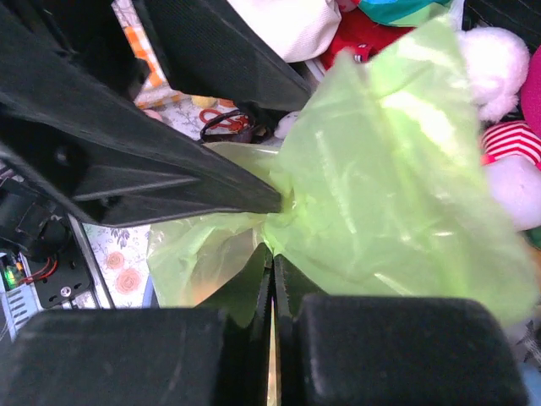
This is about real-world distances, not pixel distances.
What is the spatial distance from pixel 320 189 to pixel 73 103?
0.09 m

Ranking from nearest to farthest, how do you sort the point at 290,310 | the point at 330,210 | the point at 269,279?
the point at 290,310
the point at 269,279
the point at 330,210

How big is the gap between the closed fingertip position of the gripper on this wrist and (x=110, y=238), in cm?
45.6

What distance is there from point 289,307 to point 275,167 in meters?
0.08

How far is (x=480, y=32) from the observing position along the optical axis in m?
0.47

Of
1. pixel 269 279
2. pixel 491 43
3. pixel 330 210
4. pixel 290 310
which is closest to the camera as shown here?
pixel 290 310

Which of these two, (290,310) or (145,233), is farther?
(145,233)

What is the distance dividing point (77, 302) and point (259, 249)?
0.47m

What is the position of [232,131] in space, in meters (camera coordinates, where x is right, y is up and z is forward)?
(-0.074, 0.141, 0.609)

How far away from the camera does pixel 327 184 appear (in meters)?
0.13

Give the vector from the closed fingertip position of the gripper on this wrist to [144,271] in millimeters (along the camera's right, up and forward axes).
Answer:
(-196, -80, 358)

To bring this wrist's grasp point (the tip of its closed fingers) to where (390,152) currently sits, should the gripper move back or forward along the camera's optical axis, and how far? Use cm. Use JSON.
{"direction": "back", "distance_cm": 2.4}

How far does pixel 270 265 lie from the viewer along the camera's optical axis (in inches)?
4.47

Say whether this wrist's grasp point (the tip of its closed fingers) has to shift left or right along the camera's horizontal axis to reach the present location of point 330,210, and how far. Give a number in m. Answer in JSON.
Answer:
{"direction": "right", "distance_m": 0.024}

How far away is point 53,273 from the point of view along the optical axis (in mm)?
483

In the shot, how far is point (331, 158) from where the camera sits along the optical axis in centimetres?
13.0

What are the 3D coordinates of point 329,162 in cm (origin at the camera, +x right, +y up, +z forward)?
(2.3, 1.8, 13.0)

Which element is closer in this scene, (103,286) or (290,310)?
(290,310)

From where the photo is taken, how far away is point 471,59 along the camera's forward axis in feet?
1.55

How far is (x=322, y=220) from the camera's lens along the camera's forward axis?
0.439 feet

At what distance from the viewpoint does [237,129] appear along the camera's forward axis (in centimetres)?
60.5

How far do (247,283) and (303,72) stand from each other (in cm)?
57.2

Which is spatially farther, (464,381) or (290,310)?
(290,310)

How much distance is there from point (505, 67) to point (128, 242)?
614 mm

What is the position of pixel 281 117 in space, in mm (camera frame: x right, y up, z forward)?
(18, 165, 599)

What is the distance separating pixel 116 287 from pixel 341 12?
594 millimetres

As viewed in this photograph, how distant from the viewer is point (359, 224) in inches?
5.03
